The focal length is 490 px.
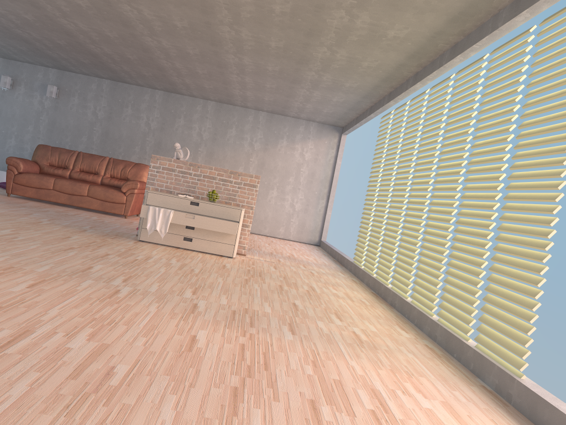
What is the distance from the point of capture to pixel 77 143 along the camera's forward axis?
383 inches

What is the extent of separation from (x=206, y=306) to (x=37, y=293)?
1055mm

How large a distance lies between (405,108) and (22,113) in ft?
25.2

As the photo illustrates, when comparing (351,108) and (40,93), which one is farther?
(40,93)

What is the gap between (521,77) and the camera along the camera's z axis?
3159mm

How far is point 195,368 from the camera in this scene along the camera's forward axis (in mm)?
2208

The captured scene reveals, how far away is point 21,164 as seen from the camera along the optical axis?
8.00 meters

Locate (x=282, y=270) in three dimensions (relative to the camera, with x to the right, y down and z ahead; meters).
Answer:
(0.00, 0.68, 5.74)

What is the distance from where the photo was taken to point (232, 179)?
20.7 feet

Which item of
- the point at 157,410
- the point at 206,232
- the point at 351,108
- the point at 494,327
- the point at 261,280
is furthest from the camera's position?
the point at 351,108

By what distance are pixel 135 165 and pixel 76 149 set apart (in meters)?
1.73

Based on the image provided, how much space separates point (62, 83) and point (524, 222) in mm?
9316

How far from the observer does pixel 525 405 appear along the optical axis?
7.95ft

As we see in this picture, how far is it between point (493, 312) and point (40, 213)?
5.92 m

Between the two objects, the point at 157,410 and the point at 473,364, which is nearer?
the point at 157,410

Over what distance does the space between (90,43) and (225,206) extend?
3.32 m

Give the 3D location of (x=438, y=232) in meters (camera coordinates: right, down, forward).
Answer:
(1.29, 0.16, 4.06)

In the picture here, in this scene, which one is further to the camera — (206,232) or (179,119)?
(179,119)

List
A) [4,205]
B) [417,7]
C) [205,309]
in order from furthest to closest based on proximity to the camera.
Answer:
[4,205], [417,7], [205,309]

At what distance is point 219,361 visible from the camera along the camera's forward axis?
2.36 meters

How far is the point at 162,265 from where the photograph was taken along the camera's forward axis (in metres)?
4.55

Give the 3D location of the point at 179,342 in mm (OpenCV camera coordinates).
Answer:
(-530, 666, 2507)

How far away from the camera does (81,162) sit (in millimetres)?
8740
